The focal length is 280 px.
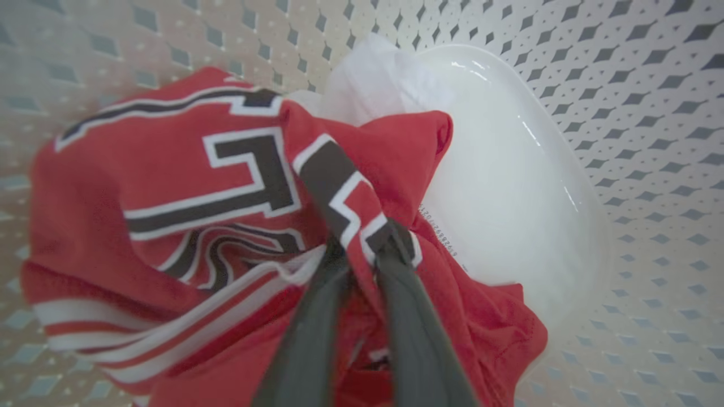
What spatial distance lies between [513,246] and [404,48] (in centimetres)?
13.1

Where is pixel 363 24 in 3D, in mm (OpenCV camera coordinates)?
(0, -90, 128)

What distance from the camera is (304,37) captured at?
0.12 metres

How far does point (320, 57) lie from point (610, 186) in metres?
0.16

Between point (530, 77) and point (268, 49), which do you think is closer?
point (268, 49)

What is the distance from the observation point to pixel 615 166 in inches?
5.25

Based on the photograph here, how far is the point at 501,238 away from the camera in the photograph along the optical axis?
16.4 centimetres

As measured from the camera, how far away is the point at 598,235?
0.15 m

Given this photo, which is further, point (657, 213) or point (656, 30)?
point (657, 213)

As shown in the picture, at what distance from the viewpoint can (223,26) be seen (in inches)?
3.71

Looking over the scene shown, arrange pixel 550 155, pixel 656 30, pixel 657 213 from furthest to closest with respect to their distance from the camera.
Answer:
pixel 550 155
pixel 657 213
pixel 656 30

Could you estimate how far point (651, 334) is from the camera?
110 millimetres

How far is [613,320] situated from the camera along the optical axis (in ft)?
0.42

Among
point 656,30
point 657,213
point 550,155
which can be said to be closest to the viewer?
point 656,30

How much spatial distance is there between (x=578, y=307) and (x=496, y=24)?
155 mm

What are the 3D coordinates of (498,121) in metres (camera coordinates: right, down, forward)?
(0.079, -0.055, 0.161)

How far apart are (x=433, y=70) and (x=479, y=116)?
0.04m

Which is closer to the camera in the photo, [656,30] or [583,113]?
[656,30]

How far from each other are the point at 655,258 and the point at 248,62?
208 mm

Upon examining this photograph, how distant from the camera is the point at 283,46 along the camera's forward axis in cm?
11.5

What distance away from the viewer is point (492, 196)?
16.4 centimetres

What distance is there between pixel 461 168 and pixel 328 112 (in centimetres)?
8.2

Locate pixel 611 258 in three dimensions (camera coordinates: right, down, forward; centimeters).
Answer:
(13.3, 2.4, 14.2)
